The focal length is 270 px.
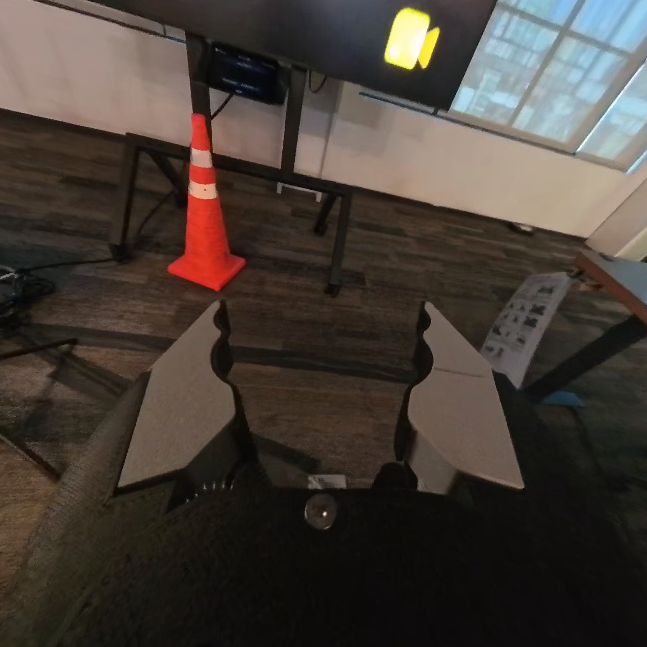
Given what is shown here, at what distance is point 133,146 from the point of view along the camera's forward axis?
1.279m

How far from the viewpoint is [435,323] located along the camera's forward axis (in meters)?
0.111

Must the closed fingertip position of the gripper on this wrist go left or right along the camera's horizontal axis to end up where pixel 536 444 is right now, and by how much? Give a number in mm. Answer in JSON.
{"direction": "right", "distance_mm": 52}

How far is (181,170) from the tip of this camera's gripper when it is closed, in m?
2.730

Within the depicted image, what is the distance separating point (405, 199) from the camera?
290.1cm

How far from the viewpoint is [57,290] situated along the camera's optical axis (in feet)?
3.871

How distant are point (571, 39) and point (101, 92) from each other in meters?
3.727

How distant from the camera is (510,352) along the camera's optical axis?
1.066 m

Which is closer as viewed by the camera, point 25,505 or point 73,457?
point 25,505

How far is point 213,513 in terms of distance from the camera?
0.050m

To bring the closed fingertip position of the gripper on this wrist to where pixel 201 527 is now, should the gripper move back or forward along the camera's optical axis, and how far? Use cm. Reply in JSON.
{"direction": "back", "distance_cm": 10.5}

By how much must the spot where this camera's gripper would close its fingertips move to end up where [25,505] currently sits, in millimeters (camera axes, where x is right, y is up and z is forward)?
(-772, -484, 550)

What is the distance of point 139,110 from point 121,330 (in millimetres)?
2210

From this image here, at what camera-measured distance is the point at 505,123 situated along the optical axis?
8.204ft

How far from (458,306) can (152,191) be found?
2.257 metres

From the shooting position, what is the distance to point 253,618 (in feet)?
0.127

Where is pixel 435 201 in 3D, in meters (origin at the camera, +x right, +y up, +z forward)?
(1.195, 1.299, 2.887)

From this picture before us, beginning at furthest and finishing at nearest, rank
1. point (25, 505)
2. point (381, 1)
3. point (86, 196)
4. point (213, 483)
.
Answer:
point (86, 196), point (381, 1), point (25, 505), point (213, 483)

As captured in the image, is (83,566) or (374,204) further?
(374,204)

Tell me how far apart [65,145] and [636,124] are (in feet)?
16.394

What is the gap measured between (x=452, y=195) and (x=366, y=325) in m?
2.246

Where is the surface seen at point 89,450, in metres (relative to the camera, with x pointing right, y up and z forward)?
(-0.056, -0.030, 0.065)

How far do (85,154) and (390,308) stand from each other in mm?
2563

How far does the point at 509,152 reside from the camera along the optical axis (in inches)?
102.17

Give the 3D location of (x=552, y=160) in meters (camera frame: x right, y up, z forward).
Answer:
(2.253, 1.602, 2.675)

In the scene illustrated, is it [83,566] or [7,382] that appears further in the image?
[7,382]

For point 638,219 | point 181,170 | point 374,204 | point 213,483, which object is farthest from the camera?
point 638,219
